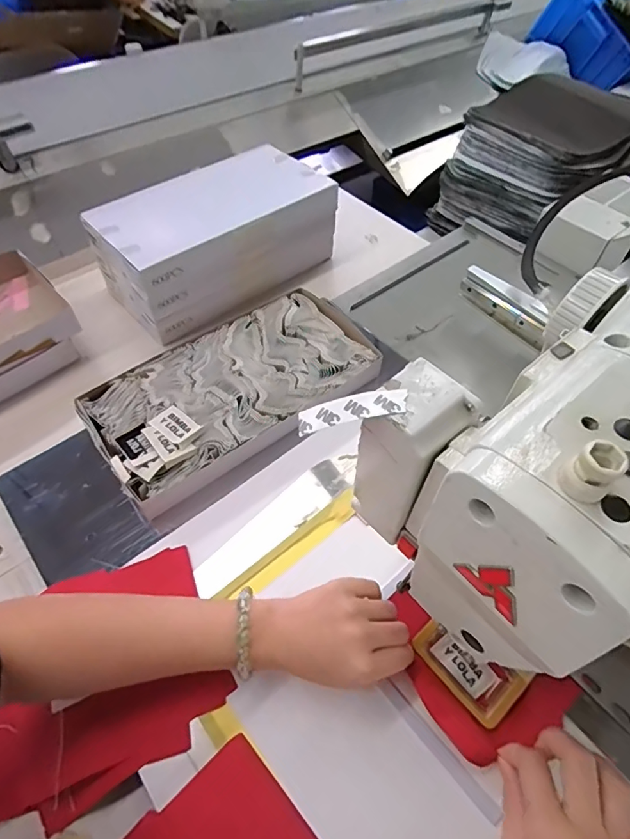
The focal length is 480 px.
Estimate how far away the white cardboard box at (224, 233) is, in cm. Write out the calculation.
Opposite edges: (103, 278), (337, 188)
Real size ≈ 36.2 cm
Size in pixels = √((337 - 103)² + (278 - 188)²) = 251 px
Depth = focal length · real size / size in pixels = 480 · 36.2 / 251 = 69.2 cm
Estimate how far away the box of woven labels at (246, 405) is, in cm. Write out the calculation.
Opposite edges: (106, 463), (345, 314)
Real size ≈ 32.1 cm
Size in pixels = √((345 - 106)² + (463 - 314)²) = 282 px
Depth = focal length · real size / size in pixels = 480 · 32.1 / 282 = 54.6 cm
